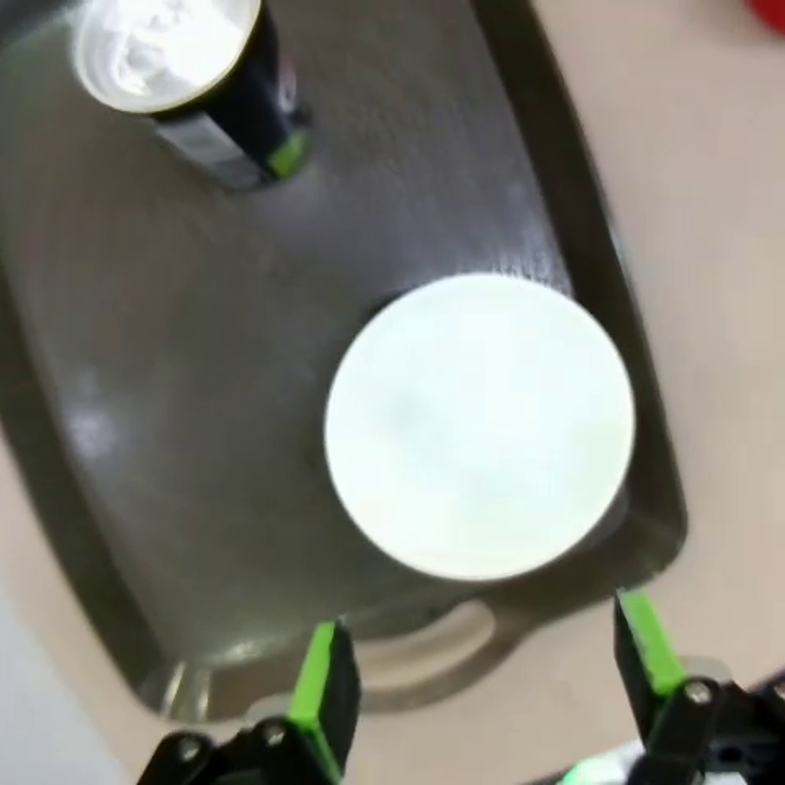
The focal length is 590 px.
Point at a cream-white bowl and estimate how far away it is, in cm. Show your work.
Pixel: (479, 426)
Edge pixels: (324, 428), (635, 428)
Size in the image = 635 - 324 = 311 px
Physical size ≈ 11.3 cm
Depth = focal length * physical size / size in the image = 590 * 11.3 / 311 = 21.4 cm
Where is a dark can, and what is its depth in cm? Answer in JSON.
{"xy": [190, 84], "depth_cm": 11.8}
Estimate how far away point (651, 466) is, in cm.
26.4
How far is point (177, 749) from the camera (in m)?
0.085
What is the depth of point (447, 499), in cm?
21.1
